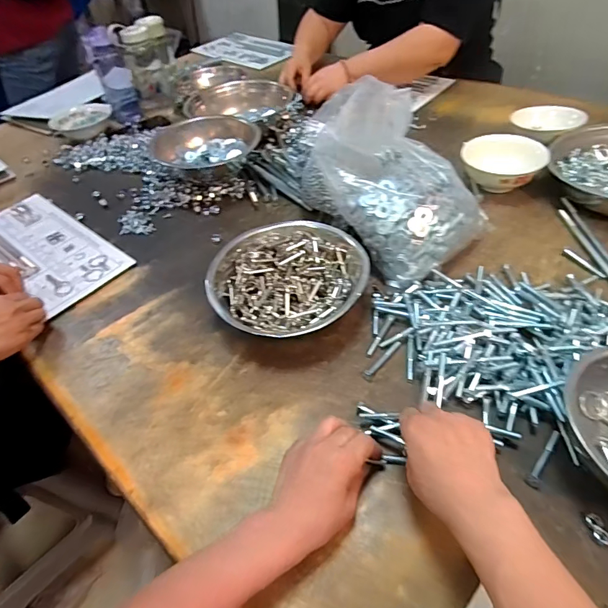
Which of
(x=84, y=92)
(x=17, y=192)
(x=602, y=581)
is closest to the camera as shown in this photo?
(x=602, y=581)

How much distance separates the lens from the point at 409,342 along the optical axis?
1.763ft

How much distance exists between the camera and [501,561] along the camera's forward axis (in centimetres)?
26.1

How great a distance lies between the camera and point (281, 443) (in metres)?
0.46

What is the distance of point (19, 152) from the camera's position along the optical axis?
3.522ft

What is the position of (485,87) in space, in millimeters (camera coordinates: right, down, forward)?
(485, -580, 1100)

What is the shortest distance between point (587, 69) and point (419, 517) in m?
2.08

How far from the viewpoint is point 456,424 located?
36.2 cm

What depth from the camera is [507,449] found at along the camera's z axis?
438 millimetres

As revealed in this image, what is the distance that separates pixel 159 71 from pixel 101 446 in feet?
3.32

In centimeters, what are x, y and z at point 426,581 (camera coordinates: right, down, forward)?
(10.8, 24.4, 36.3)

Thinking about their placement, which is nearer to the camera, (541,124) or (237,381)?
(237,381)

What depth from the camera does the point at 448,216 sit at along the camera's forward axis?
1.912ft

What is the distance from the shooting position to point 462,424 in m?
0.36

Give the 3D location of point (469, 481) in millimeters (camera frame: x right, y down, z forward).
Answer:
(127, 136, 315)

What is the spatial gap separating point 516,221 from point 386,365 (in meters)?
0.39

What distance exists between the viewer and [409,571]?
1.210 feet

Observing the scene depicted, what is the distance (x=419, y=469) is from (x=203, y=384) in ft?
0.94

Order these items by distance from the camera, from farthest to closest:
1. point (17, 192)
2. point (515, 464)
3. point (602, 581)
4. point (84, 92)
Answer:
point (84, 92) → point (17, 192) → point (515, 464) → point (602, 581)

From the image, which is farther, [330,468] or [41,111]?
[41,111]

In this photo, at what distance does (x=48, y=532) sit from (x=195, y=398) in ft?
3.46

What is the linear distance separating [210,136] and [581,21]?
1676mm

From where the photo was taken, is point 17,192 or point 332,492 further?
point 17,192
